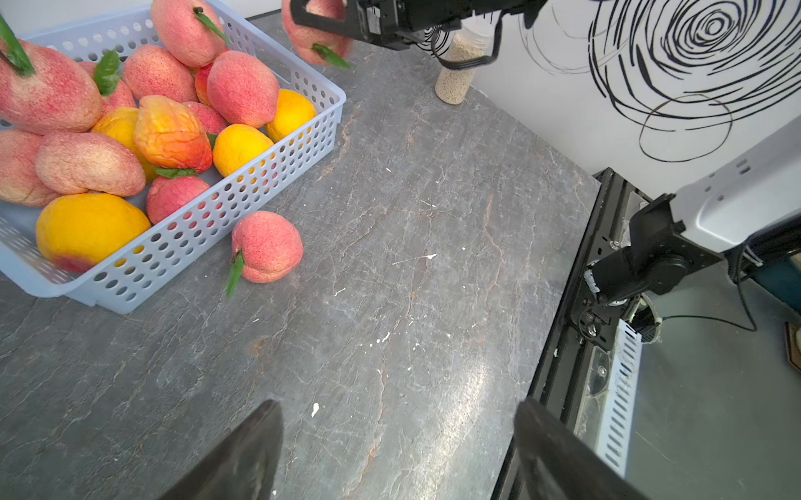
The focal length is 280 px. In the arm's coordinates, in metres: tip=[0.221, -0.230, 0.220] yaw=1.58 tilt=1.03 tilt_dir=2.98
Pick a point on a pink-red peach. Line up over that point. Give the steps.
Pink-red peach: at (265, 235)
Spot straight below the gripper: (339, 422)
Error right in the picture ≈ -0.094 m
Error up in the picture ≈ 0.152 m
Picture right, in the arm's axes = (cos(yaw), sin(yaw)) = (cos(1.58), sin(1.58)) = (-0.009, 1.000)
Picture up, in the arm's axes = (-sin(yaw), cos(yaw)) = (-1.000, -0.009)
Move = error right × picture right + error up × picture up = -0.094 × (-0.009, 1.000) + 0.152 × (-1.000, -0.009) = (-0.151, -0.095) m
Target = tip + move = (0.221, -0.230) + (-0.151, -0.095) = (0.070, -0.325) m
Length of the move = √((-0.151)² + (-0.095)²) = 0.178 m
Already lined up (within 0.02 m)? 0.178 ≥ 0.02, so no
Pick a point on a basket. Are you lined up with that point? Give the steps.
Basket: at (126, 278)
Spot straight below the gripper: (339, 422)
Error right in the picture ≈ -0.193 m
Error up in the picture ≈ 0.100 m
Picture right, in the arm's axes = (cos(yaw), sin(yaw)) = (cos(1.58), sin(1.58)) = (-0.009, 1.000)
Picture up, in the arm's axes = (-sin(yaw), cos(yaw)) = (-1.000, -0.009)
Move = error right × picture right + error up × picture up = -0.193 × (-0.009, 1.000) + 0.100 × (-1.000, -0.009) = (-0.098, -0.194) m
Target = tip + move = (0.221, -0.230) + (-0.098, -0.194) = (0.123, -0.424) m
Length of the move = √((-0.098)² + (-0.194)²) = 0.217 m
Lined up (within 0.02 m)? 0.217 ≥ 0.02, so no
